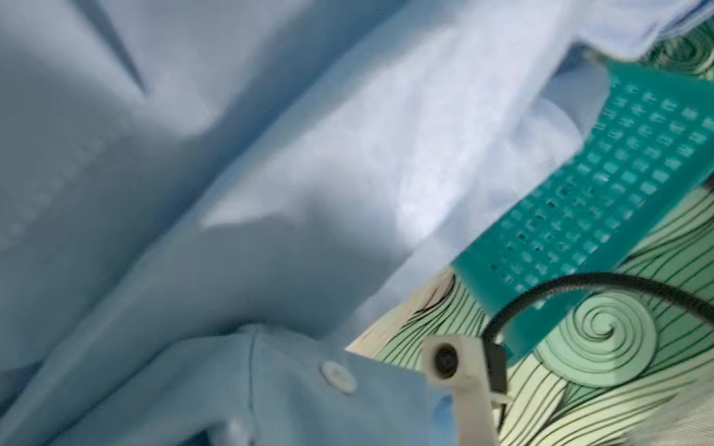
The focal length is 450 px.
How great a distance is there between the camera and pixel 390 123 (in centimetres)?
9.3

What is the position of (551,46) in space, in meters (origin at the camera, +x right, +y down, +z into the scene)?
(0.036, -0.032, 0.102)

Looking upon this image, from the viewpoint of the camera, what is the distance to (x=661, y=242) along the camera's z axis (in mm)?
703

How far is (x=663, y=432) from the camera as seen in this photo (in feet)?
2.011

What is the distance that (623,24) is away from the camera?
21.7cm

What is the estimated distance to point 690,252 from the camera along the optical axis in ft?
2.280

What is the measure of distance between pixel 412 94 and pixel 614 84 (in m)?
0.379

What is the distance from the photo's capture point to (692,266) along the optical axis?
69.2 centimetres

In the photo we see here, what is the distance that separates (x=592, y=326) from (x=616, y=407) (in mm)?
102

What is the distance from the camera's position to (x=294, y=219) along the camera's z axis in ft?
0.322

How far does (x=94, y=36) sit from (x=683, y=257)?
777 mm

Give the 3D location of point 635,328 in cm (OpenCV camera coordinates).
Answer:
(35.3, 13.4, 69.7)

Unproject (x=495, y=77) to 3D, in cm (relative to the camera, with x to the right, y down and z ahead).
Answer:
(2.5, -2.6, 9.9)

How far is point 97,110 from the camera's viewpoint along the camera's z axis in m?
0.065

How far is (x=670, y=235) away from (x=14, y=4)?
78.4 centimetres

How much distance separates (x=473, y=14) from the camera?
8.3cm
